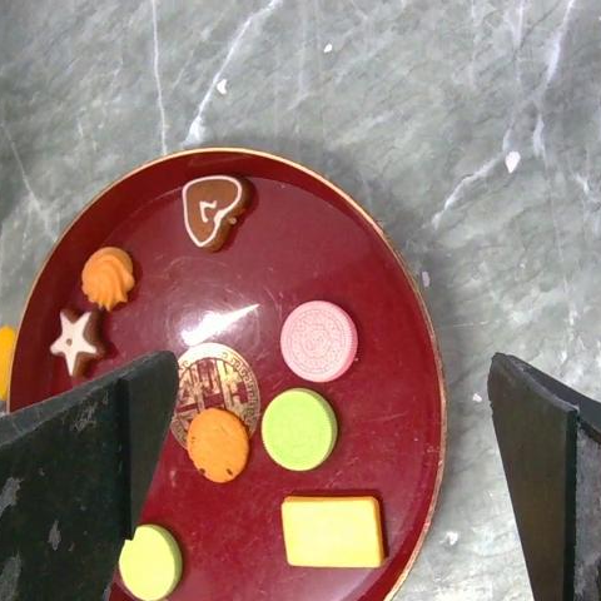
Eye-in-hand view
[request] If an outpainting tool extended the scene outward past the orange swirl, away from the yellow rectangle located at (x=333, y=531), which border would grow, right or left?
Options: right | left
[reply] left
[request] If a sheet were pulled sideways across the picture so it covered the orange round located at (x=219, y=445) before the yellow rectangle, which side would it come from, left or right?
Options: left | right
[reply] left
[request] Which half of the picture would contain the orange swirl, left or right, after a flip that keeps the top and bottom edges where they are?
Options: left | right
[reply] right
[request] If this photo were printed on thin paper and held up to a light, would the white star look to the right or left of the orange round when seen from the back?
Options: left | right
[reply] right
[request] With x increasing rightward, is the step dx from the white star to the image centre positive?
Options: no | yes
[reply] yes
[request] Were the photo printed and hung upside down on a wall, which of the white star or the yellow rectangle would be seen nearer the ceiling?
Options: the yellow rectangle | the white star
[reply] the yellow rectangle
